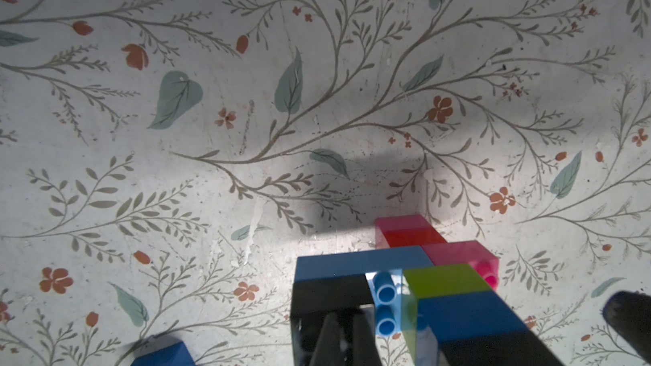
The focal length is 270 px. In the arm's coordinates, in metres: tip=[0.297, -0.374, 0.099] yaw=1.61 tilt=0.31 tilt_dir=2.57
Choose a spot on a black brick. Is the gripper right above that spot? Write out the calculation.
Black brick: pixel (327, 299)
Spot straight below the gripper: (331, 232)
Error right in the picture ~ -0.009 m
Error up in the picture ~ 0.007 m (as if seen from straight overhead; perspective puts the point's pixel below the landing spot)
Picture right, in the arm's axes = (cos(yaw), sin(yaw)) = (cos(1.61), sin(1.61)) = (-0.039, 0.999)
Picture up, in the arm's axes = (-sin(yaw), cos(yaw)) = (-0.999, -0.039)
Move = error right * picture right + error up * picture up = -0.009 * (-0.039, 0.999) + 0.007 * (-0.999, -0.039) = (-0.007, -0.009) m
New position = tip + move = (0.297, -0.374) + (-0.007, -0.009) = (0.290, -0.383) m
Distance to move = sqrt((-0.007)**2 + (-0.009)**2) = 0.011 m
Lined up (within 0.02 m)? 0.011 < 0.02, so yes
